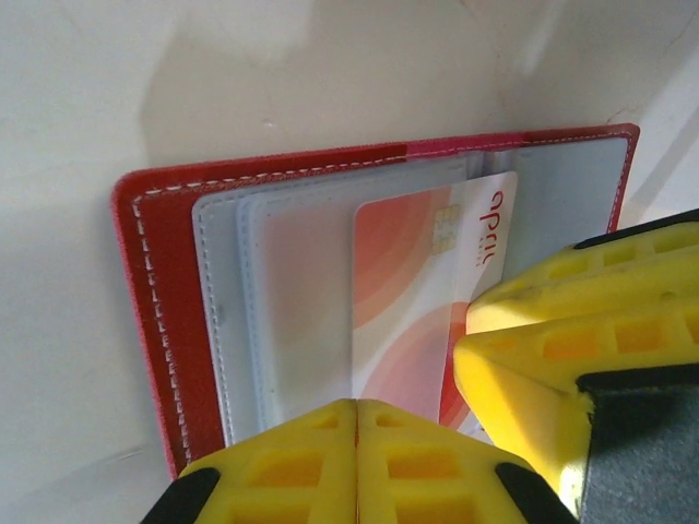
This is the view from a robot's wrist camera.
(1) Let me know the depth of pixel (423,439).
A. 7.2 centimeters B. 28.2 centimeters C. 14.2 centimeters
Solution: A
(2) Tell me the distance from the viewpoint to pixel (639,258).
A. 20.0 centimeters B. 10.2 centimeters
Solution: B
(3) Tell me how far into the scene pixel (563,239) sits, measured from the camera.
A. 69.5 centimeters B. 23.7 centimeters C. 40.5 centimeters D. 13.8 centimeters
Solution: D
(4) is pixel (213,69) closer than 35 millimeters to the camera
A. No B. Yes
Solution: A
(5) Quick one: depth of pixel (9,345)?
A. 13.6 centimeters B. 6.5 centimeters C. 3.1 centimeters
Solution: B
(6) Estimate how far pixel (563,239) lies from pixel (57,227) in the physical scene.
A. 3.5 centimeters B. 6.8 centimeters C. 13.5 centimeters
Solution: C
